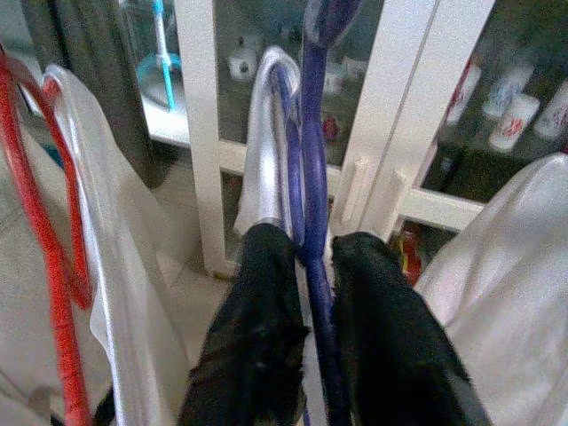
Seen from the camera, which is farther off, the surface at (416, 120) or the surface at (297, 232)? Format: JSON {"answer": "surface at (416, 120)"}
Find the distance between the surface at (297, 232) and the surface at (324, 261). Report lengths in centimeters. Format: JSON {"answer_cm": 1.1}
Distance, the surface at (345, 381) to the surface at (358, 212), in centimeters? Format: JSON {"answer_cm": 64.8}
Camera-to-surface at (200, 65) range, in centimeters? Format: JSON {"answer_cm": 58.5}
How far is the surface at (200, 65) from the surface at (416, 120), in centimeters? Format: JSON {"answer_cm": 35.4}
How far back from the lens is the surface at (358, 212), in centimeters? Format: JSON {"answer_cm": 70.2}
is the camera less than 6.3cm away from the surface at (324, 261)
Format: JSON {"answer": false}
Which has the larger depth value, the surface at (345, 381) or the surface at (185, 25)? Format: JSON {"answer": "surface at (185, 25)"}
